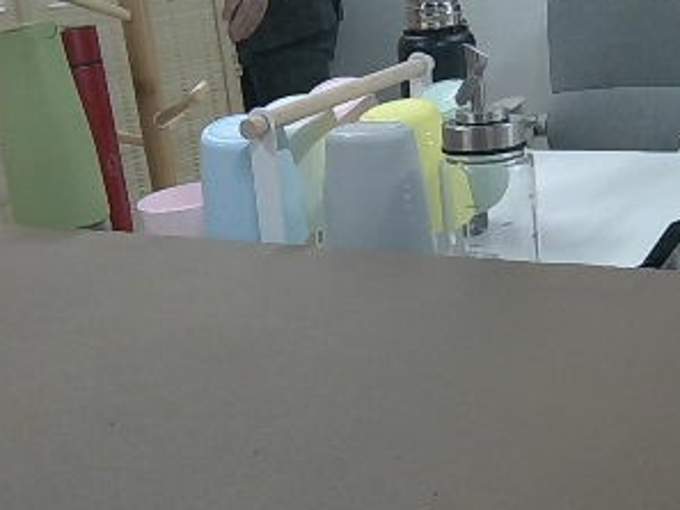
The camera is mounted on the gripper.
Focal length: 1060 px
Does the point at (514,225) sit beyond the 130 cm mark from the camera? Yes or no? no
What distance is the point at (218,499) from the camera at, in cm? 36.9
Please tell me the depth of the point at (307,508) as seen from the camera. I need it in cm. 35.5
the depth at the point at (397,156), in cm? 66.2
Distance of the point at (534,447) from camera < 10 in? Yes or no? no
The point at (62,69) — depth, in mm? 800
